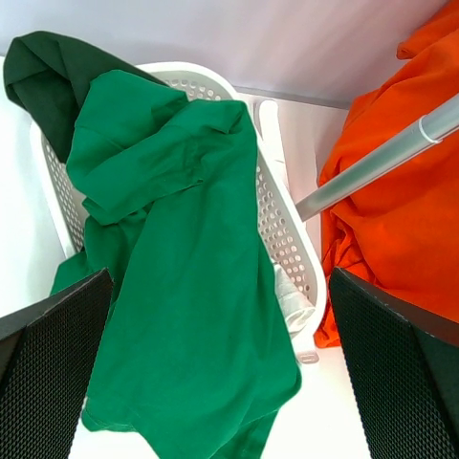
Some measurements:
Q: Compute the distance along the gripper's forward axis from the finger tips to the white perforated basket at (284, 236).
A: 7.5in
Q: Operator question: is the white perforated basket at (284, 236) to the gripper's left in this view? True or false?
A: false
